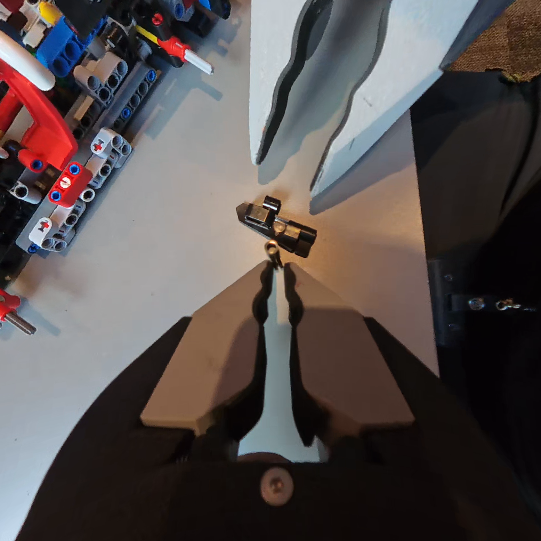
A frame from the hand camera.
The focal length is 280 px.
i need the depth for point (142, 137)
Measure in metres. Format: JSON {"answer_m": 0.169}
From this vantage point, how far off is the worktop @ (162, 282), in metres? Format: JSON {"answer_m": 0.161}
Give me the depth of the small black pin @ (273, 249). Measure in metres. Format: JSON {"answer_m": 0.154}
